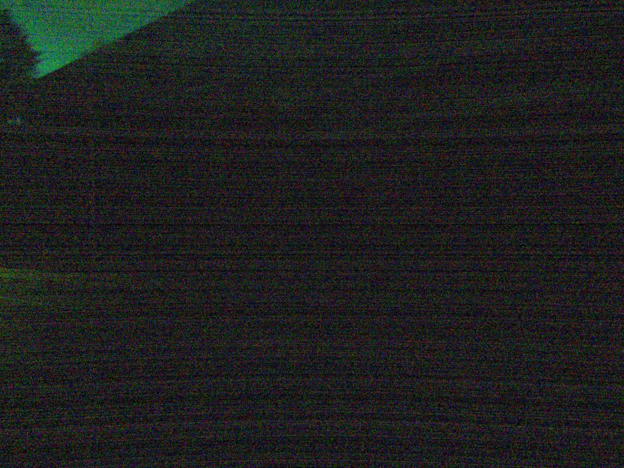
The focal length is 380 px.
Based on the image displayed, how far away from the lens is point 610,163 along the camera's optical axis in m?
13.0

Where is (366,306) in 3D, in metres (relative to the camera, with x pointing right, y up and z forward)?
(0.89, -1.16, 6.36)

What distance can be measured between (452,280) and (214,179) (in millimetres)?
22996

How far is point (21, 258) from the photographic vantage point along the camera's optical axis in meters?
20.5

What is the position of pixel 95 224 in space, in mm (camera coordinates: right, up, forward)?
(-17103, 740, 30033)

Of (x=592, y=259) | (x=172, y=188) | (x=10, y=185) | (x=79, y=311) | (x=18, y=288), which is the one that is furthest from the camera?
(x=172, y=188)

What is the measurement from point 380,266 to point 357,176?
7379 millimetres

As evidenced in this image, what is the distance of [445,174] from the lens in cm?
1553

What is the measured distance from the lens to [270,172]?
26268mm

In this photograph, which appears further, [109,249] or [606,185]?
[109,249]

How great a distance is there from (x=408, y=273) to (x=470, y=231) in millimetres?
2019

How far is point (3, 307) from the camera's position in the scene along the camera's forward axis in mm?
9023

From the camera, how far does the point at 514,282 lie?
8126 millimetres

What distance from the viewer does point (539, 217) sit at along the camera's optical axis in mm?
9974

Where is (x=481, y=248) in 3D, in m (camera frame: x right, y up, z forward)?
(4.07, -0.34, 9.26)

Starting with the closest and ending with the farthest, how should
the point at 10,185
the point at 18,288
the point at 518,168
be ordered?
the point at 18,288 < the point at 518,168 < the point at 10,185

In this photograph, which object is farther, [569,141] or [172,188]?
[172,188]

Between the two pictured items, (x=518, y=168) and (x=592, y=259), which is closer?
(x=592, y=259)

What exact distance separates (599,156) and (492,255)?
23.1 feet

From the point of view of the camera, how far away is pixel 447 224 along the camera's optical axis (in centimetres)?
1071

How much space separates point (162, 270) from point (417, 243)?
903 cm

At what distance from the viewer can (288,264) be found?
11793 millimetres

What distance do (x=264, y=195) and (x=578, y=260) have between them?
15.3m
